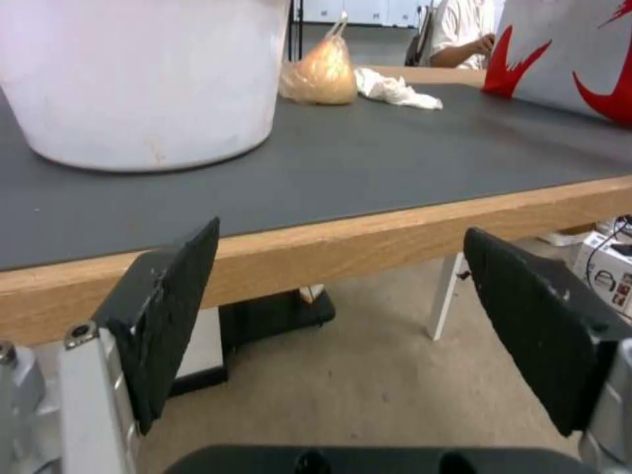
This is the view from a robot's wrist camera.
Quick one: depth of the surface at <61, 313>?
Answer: Looks like 5.8 in.
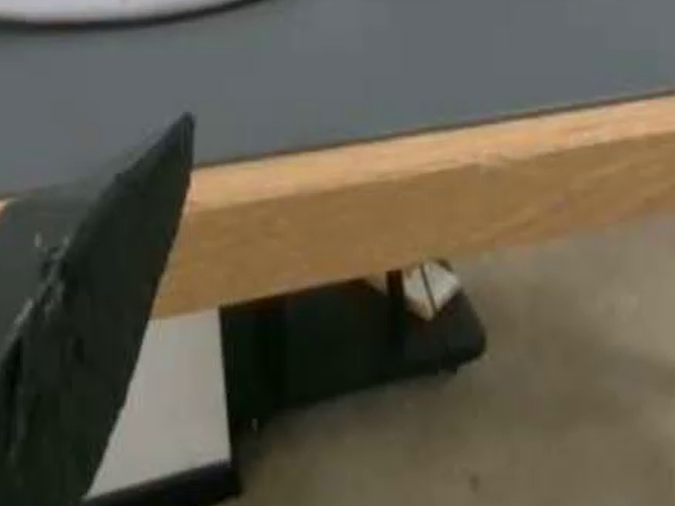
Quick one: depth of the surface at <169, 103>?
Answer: Looks like 8.2 in.
